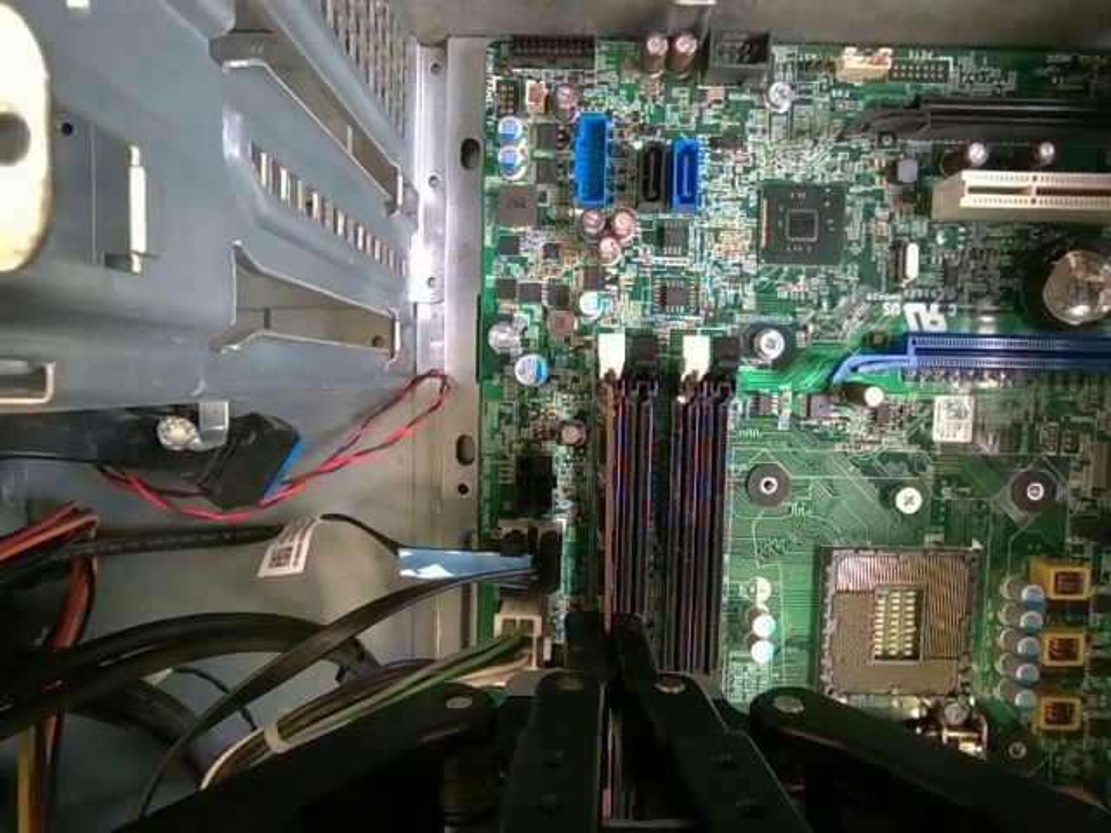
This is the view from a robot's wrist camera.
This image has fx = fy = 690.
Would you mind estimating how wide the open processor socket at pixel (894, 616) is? 1.6in
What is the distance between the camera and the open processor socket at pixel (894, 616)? 7.5in
